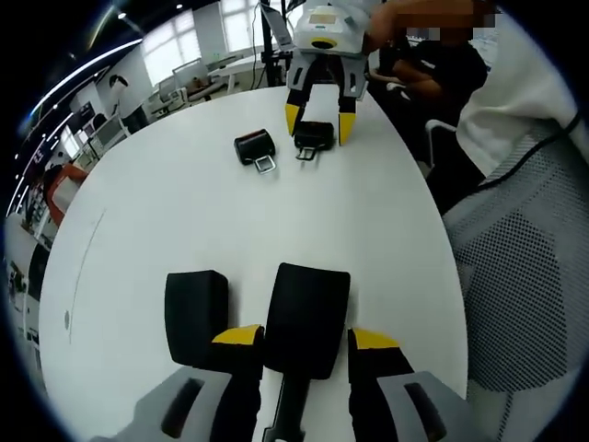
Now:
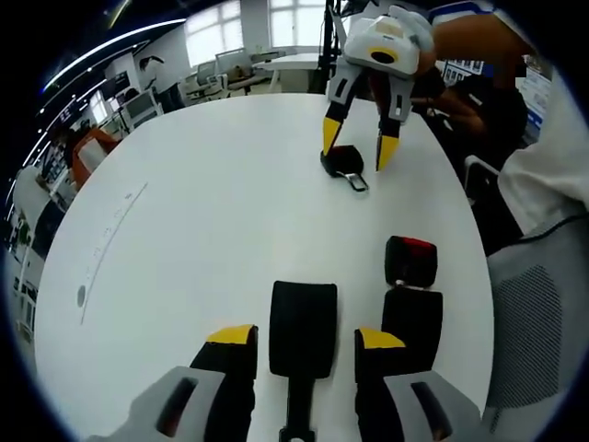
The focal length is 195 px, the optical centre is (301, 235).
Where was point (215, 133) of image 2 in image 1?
[158, 147]
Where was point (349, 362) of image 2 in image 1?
hidden
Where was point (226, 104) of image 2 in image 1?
[172, 118]
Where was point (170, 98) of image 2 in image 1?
[136, 119]
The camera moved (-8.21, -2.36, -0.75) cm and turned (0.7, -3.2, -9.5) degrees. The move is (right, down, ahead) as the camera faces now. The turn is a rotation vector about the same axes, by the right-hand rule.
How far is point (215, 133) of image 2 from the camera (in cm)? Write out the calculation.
Same point in image 1: (158, 147)
Lens distortion: too large to triangulate
Estimated depth: about 33.0 cm
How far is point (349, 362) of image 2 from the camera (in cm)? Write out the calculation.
Same point in image 1: hidden, so can't triangulate
Estimated depth: about 12.8 cm
